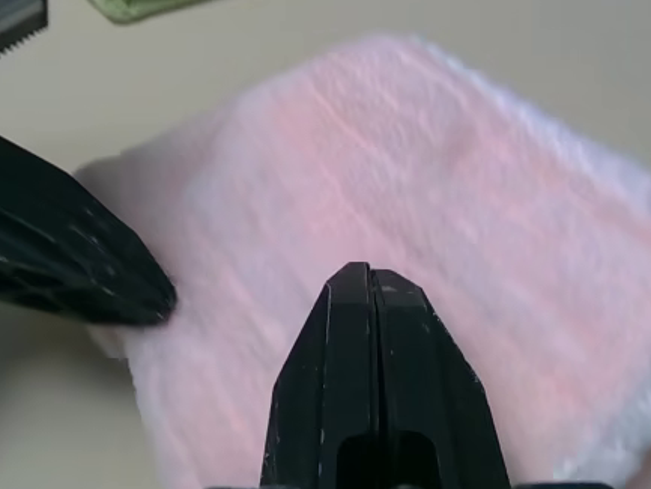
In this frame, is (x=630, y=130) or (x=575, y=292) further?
(x=630, y=130)

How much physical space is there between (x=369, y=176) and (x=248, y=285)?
0.135 ft

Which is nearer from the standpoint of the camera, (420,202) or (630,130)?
(420,202)

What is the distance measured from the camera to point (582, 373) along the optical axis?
10.6 centimetres

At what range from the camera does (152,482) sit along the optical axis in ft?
0.463

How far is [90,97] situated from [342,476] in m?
0.276

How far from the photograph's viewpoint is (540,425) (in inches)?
4.06

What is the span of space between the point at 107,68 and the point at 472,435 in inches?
12.11

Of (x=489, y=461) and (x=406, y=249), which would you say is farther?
(x=406, y=249)

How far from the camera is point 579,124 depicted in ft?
0.807

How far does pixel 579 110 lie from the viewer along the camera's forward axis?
25.4 cm

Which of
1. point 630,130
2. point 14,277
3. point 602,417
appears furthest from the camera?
point 630,130

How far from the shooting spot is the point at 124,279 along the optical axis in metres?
0.133

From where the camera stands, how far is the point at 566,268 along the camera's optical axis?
0.121 metres

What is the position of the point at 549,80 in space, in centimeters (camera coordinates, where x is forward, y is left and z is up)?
(27.5, -10.4, 7.6)

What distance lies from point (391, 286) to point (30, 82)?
0.950ft

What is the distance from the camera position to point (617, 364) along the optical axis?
0.342ft

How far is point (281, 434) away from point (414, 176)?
8.3 centimetres

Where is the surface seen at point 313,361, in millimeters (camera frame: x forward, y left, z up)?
(93, 2, -19)

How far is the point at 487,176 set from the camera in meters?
0.140

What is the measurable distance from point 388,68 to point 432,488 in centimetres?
12.8

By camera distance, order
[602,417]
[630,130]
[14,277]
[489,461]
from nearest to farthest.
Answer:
[489,461]
[602,417]
[14,277]
[630,130]

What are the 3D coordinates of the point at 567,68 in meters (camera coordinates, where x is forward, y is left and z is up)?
(0.282, -0.115, 0.084)
